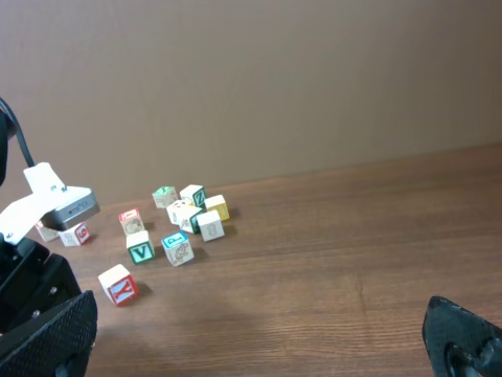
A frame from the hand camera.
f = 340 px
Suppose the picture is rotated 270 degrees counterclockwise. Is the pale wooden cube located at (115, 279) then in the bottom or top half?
top

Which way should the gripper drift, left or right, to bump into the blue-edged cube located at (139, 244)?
left

